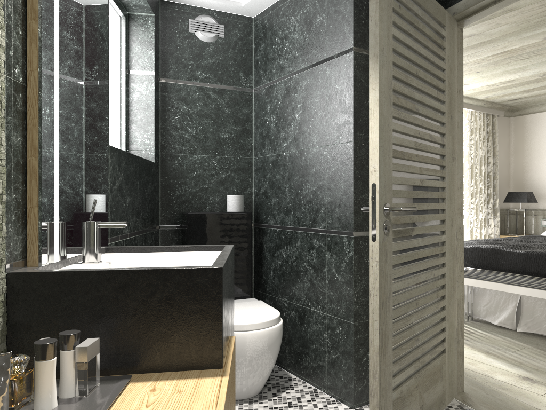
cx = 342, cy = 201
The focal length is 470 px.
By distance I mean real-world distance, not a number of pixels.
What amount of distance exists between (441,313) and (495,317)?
2209mm

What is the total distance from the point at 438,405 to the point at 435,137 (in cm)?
158

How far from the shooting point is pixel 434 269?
2757 millimetres

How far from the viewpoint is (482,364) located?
3.62 metres

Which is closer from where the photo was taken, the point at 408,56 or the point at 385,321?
the point at 385,321

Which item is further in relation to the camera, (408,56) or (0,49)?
(408,56)

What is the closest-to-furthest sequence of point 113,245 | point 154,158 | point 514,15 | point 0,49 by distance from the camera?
point 0,49, point 113,245, point 154,158, point 514,15

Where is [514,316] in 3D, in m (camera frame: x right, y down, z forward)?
(1.67, 1.12, 4.55)

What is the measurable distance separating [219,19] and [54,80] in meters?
2.42

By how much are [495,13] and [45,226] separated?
3542mm

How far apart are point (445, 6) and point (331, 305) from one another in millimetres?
2089

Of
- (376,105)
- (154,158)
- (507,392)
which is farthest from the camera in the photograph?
(154,158)

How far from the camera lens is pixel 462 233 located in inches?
122

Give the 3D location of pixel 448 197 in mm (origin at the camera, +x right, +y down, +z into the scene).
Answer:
(659, -23, 2901)

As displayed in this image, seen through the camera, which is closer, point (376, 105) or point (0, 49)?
point (0, 49)

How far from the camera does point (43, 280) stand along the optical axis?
1.39m

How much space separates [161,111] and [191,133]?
0.26m

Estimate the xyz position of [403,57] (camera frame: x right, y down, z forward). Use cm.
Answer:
(31, -74, 240)

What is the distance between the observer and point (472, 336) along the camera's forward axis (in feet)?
14.4

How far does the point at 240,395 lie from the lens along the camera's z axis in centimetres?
293

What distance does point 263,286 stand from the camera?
12.3 feet

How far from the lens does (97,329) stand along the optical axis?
4.64ft

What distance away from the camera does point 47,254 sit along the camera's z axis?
60.6 inches
